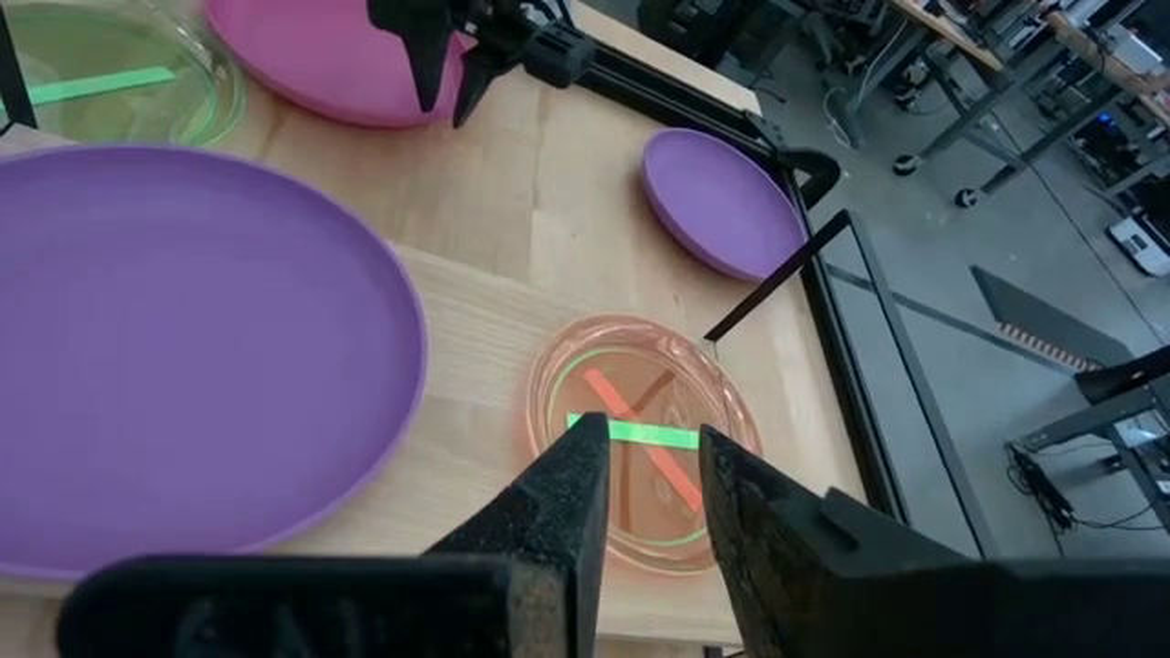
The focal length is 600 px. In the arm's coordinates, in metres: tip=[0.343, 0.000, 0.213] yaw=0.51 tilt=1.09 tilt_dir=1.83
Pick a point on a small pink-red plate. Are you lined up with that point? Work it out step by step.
Small pink-red plate: at (629, 439)
Where the gripper would land if it went straight down: (421, 628)
Gap right in the image ≈ 0.099 m
Gap up in the image ≈ 0.109 m
Image right, in the arm's axes = (cos(yaw), sin(yaw)) = (cos(0.51), sin(0.51)) = (0.873, 0.488)
Image up, in the arm's axes = (-sin(yaw), cos(yaw)) = (-0.488, 0.873)
Move = gap right × image right + gap up × image up = 0.099 × (0.873, 0.488) + 0.109 × (-0.488, 0.873) = (0.033, 0.143) m
Goal = tip + move = (0.343, 0.000) + (0.033, 0.143) = (0.376, 0.143) m
Length of the move = √(0.033² + 0.143²) = 0.147 m
Lined up (within 0.02 m)? 0.147 ≥ 0.02, so no
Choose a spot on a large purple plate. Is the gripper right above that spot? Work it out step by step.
Large purple plate: at (165, 348)
Where the gripper would land if it went straight down: (421, 628)
Gap right in the image ≈ -0.127 m
Gap up in the image ≈ 0.095 m
Image right, in the arm's axes = (cos(yaw), sin(yaw)) = (cos(0.51), sin(0.51)) = (0.873, 0.488)
Image up, in the arm's axes = (-sin(yaw), cos(yaw)) = (-0.488, 0.873)
Move = gap right × image right + gap up × image up = -0.127 × (0.873, 0.488) + 0.095 × (-0.488, 0.873) = (-0.157, 0.021) m
Goal = tip + move = (0.343, 0.000) + (-0.157, 0.021) = (0.186, 0.021) m
Length of the move = √((-0.157)² + 0.021²) = 0.158 m
Lined up (within 0.02 m)? 0.158 ≥ 0.02, so no
